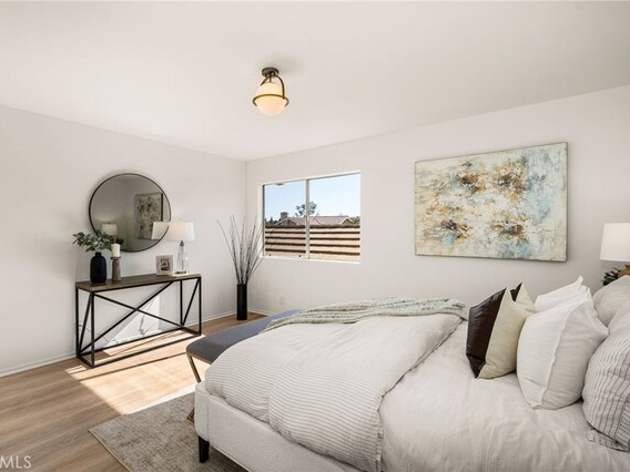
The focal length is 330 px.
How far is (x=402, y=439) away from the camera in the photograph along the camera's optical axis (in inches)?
48.2

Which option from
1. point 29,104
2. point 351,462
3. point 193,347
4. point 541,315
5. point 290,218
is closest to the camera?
point 351,462

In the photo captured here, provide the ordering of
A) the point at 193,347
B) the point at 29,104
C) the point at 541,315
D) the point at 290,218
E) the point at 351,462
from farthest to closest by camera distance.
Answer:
the point at 290,218
the point at 29,104
the point at 193,347
the point at 541,315
the point at 351,462

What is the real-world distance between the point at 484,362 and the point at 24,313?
3784 mm

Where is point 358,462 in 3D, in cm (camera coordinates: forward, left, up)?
(126, -16, -84)

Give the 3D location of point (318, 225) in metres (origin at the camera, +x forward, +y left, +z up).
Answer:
(4.72, -0.05, 0.15)

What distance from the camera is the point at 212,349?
2.23 metres

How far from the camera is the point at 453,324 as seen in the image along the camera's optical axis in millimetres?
2255

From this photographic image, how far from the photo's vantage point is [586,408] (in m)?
1.21

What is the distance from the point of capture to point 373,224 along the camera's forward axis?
4061 mm

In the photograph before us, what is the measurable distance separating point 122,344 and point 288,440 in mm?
3088

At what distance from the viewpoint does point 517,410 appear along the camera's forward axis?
4.13ft

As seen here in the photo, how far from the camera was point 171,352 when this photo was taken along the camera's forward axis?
348cm

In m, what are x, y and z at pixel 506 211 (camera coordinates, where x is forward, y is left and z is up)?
(3.19, -1.76, 0.23)

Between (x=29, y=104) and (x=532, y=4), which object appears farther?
(x=29, y=104)

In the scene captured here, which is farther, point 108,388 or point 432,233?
point 432,233

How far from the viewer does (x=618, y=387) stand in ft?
3.64

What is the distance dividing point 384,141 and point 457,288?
5.99 feet

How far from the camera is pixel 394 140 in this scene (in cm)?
387

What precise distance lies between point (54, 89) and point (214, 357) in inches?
96.1

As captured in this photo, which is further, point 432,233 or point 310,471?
point 432,233

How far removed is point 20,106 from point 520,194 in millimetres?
4592

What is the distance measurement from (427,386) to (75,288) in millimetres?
3484
